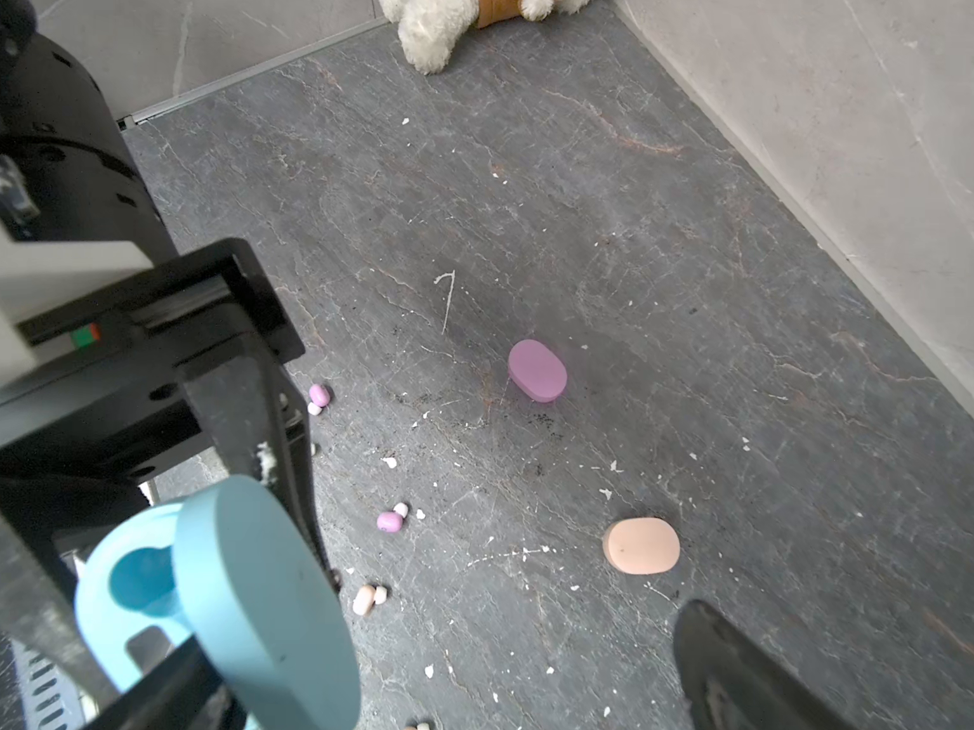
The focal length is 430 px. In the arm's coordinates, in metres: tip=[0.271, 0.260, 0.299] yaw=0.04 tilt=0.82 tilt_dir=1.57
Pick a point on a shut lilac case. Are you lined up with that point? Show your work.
Shut lilac case: pixel (538, 370)
Where the gripper would land if it went straight down: (461, 564)
Error right in the image ≈ 0.066 m
Error up in the image ≈ 0.156 m
Image right, in the arm's axes = (cos(yaw), sin(yaw)) = (cos(0.04), sin(0.04)) = (0.999, 0.040)
Image up, in the arm's axes = (-sin(yaw), cos(yaw)) = (-0.040, 0.999)
Move = error right · image right + error up · image up = 0.066 · (0.999, 0.040) + 0.156 · (-0.040, 0.999) = (0.060, 0.158) m
Goal = tip + move = (0.271, 0.260) + (0.060, 0.158) = (0.331, 0.418) m
Length of the move = √(0.060² + 0.158²) = 0.169 m
Lined up (within 0.02 m)? 0.169 ≥ 0.02, so no
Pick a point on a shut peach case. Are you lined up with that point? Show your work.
Shut peach case: pixel (639, 544)
Where the gripper would land if it went straight down: (461, 564)
Error right in the image ≈ 0.146 m
Error up in the image ≈ 0.016 m
Image right, in the arm's axes = (cos(yaw), sin(yaw)) = (cos(0.04), sin(0.04)) = (0.999, 0.040)
Image up, in the arm's axes = (-sin(yaw), cos(yaw)) = (-0.040, 0.999)
Move = error right · image right + error up · image up = 0.146 · (0.999, 0.040) + 0.016 · (-0.040, 0.999) = (0.145, 0.022) m
Goal = tip + move = (0.271, 0.260) + (0.145, 0.022) = (0.416, 0.282) m
Length of the move = √(0.145² + 0.022²) = 0.147 m
Lined up (within 0.02 m)? 0.147 ≥ 0.02, so no
